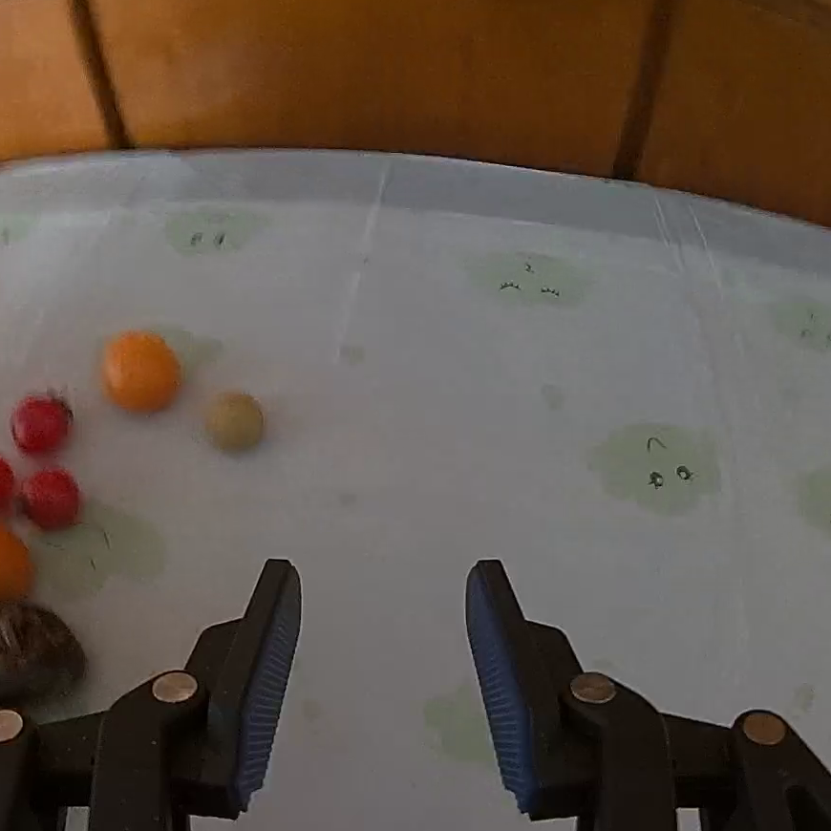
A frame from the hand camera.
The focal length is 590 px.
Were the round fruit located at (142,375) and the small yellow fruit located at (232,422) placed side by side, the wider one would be the round fruit.
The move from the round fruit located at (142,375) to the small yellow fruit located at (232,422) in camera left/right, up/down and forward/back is 4.1 cm right, 1.9 cm down and 0.4 cm back.
